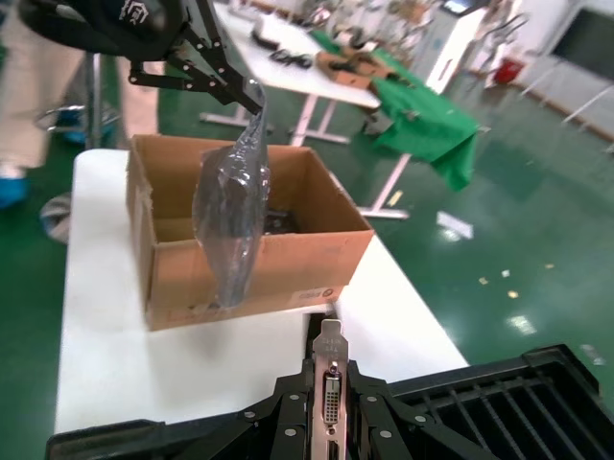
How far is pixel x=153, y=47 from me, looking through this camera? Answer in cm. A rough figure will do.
Roughly 34 cm.
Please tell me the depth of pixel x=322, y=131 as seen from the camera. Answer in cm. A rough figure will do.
The camera is 296 cm from pixel x=322, y=131.
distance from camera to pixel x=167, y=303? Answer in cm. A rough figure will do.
Estimated at 48 cm.
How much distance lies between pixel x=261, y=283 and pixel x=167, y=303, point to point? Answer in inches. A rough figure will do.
roughly 5 in
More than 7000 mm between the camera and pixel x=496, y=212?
Nope.
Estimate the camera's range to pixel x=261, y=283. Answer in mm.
Maybe 529 mm.
